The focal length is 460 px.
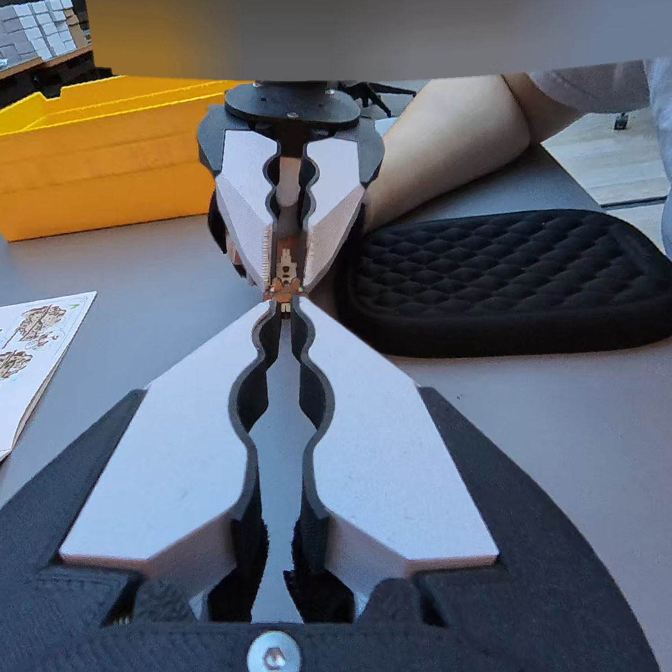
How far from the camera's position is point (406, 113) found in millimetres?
386

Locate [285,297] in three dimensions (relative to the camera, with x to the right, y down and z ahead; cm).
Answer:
(-1.9, -1.3, 15.6)

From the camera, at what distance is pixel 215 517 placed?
0.067 metres

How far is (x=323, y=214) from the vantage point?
0.181 meters

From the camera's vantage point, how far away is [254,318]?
0.118 meters

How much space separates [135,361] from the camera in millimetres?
275

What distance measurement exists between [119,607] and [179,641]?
0.012m

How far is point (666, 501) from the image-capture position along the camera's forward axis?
0.599 feet

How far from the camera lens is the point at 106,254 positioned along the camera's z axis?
0.396m

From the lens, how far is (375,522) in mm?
69

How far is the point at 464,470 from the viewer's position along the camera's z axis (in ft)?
0.261

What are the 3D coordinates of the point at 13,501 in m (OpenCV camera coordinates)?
(-0.052, 0.026, 0.067)

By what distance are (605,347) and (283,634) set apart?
9.38 inches

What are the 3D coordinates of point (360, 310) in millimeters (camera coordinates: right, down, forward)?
(11, -15, 263)
